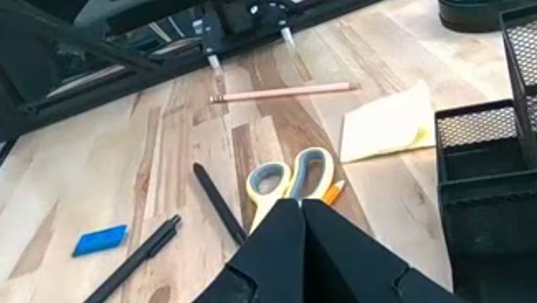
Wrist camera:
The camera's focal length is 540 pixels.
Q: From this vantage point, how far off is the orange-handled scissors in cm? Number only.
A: 41.4
